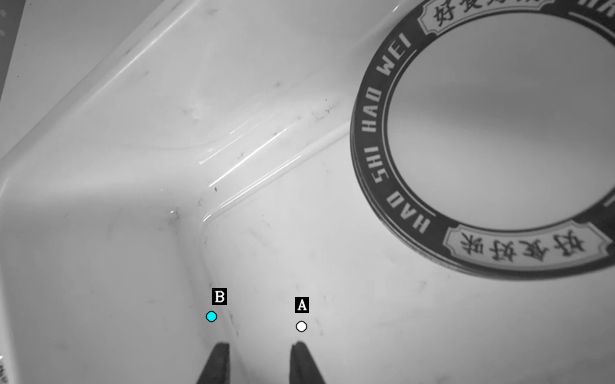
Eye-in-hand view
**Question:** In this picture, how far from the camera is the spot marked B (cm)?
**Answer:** 26.9 cm.

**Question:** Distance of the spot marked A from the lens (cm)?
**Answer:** 24.9 cm.

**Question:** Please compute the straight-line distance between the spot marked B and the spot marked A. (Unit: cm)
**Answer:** 8.6 cm.

